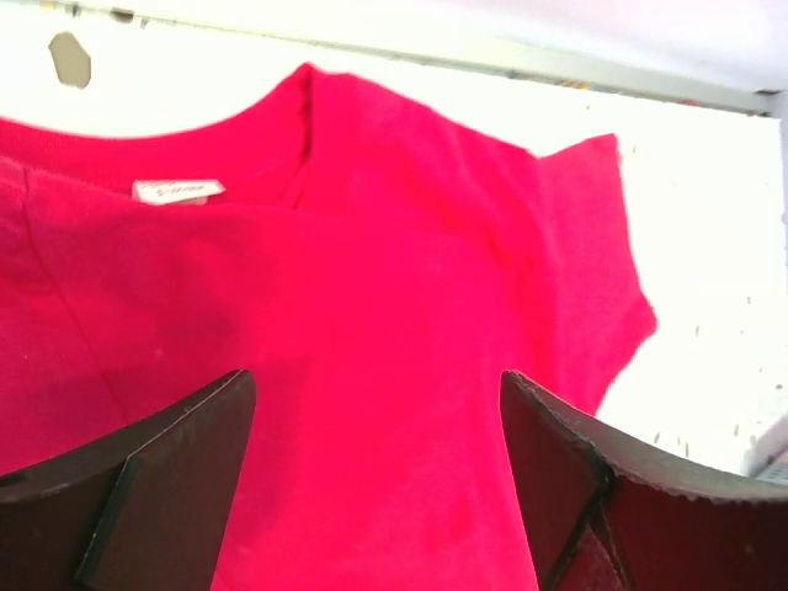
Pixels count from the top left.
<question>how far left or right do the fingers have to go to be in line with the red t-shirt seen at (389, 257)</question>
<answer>Right: 0.3 centimeters</answer>
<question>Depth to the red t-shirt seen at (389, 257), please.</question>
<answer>24.0 centimeters</answer>
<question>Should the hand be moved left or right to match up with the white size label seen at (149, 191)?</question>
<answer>Left</answer>
